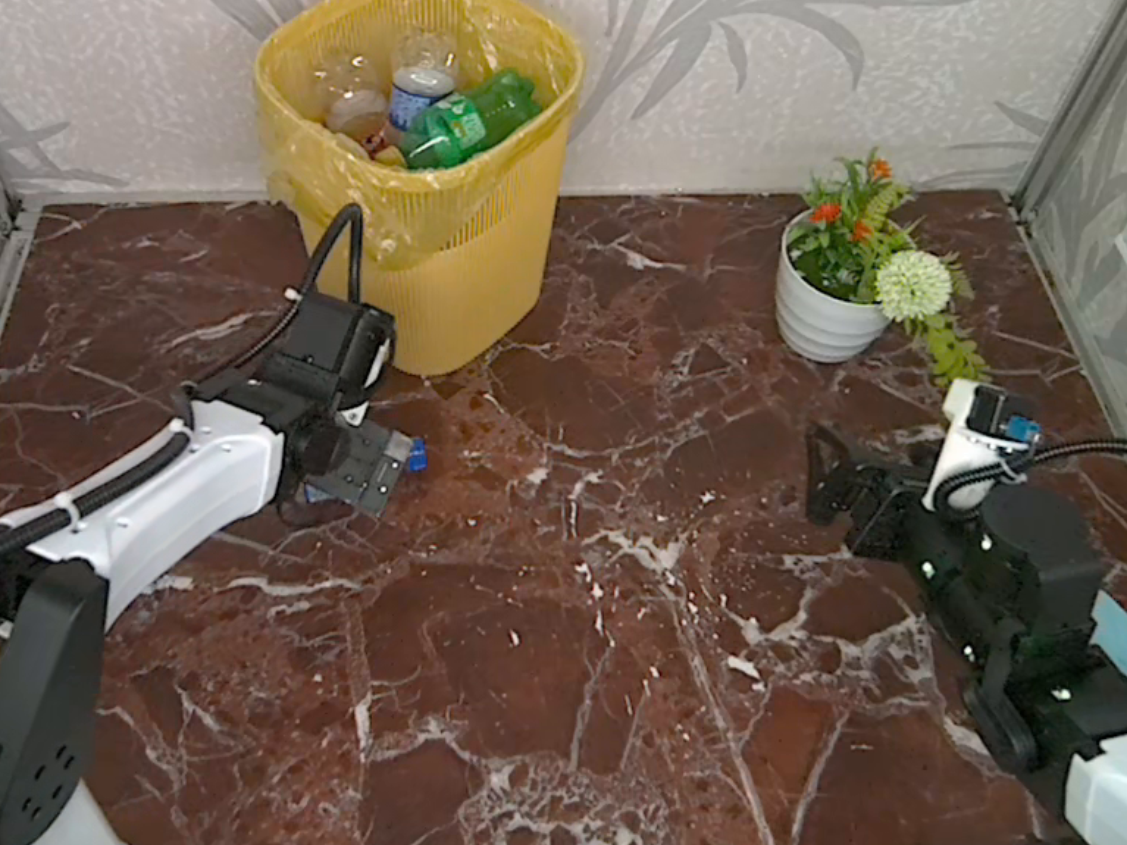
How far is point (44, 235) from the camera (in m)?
1.208
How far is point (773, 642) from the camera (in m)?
0.908
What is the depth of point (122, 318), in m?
1.131
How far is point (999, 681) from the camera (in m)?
0.630
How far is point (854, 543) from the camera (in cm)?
74.6
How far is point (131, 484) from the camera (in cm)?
54.5
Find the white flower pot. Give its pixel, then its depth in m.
(827, 326), 1.029 m
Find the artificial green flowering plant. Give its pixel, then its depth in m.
(855, 243), 0.991 m
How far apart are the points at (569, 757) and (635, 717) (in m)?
0.064
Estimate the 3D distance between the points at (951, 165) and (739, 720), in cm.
70.7
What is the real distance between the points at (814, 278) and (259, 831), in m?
0.687
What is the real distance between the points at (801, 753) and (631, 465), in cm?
28.2
